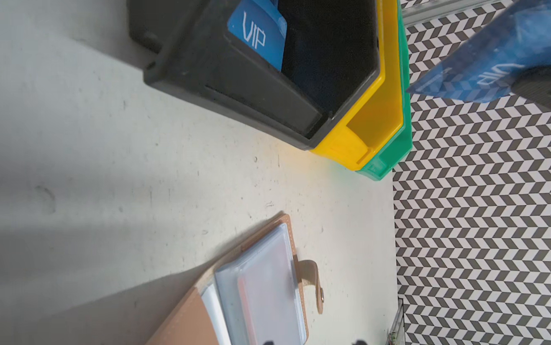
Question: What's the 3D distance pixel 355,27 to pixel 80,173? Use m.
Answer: The distance is about 0.173 m.

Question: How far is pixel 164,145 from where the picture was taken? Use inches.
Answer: That's 5.1 in.

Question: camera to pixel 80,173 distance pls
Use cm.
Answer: Approximately 10.0 cm.

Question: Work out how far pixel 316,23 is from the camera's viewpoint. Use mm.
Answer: I'd estimate 199 mm.

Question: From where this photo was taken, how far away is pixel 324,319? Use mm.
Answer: Somewhere near 283 mm.

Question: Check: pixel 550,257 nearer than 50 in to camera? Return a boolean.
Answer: True

